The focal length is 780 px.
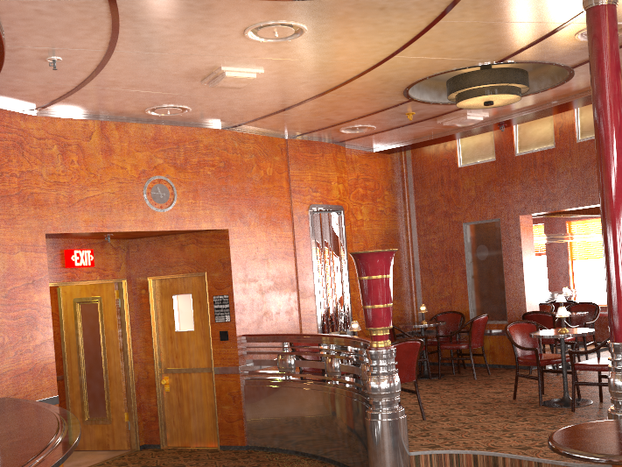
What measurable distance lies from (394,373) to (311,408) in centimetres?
209

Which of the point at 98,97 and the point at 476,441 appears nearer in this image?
the point at 476,441

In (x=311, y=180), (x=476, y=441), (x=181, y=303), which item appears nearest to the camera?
(x=476, y=441)

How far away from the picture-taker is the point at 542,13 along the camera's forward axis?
5.55 meters

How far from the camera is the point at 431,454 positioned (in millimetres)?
6041

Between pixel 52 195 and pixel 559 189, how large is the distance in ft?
19.5

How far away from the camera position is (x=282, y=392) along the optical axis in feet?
26.9

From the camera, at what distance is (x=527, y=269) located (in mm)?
10195

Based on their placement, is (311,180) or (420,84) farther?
(311,180)

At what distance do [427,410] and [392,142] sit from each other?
419 cm

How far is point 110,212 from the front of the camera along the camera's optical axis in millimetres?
7853

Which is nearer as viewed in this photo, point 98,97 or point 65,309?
point 98,97

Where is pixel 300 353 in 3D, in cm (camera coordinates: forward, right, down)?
(804, -11, 125)

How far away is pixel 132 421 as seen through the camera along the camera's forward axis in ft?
29.6

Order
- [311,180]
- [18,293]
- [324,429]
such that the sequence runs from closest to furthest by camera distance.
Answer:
[18,293]
[324,429]
[311,180]

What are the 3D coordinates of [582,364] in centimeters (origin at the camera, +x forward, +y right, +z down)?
(708, 254, 122)

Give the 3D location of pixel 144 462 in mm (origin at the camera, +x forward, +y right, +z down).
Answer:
(8376, -1794, 2468)

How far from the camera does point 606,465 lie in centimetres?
518

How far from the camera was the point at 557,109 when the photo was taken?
8892 mm

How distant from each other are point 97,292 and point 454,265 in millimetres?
4927

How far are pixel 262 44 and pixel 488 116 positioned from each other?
4104 millimetres

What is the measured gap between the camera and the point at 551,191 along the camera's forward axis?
32.0 feet

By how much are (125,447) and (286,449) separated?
2105 millimetres
